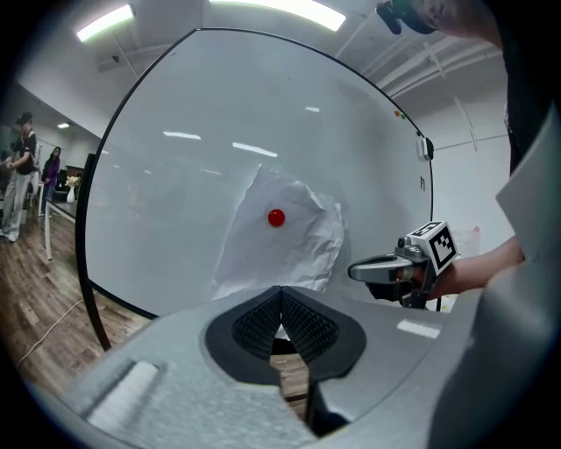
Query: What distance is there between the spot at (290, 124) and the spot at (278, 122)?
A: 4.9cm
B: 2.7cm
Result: B
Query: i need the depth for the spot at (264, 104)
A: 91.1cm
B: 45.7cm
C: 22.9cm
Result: C
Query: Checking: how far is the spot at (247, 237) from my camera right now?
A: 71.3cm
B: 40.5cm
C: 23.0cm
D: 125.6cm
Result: C
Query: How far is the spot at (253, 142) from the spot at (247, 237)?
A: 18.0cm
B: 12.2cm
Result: A
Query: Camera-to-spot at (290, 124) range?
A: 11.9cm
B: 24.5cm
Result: B
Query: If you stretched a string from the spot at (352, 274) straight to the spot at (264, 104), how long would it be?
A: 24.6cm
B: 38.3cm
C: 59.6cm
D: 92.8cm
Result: B
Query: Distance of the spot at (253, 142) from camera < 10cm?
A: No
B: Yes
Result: A
